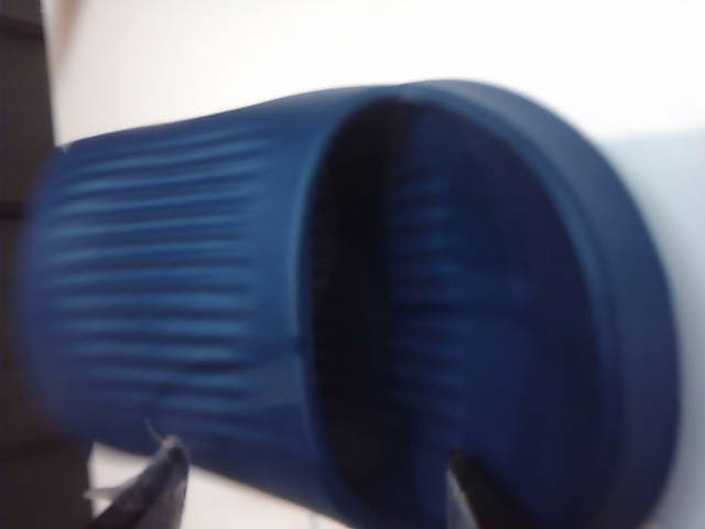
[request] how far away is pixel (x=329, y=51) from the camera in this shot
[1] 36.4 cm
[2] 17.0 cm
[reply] 2
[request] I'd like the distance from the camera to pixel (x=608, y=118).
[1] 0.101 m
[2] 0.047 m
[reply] 1
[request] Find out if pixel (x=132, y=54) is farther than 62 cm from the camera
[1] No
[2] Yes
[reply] 1
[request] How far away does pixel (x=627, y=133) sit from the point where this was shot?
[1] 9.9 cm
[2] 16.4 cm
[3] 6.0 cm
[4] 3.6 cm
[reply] 1
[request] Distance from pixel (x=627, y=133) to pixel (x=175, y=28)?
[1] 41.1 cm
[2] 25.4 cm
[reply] 2
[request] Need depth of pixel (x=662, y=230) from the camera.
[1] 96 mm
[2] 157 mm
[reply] 1
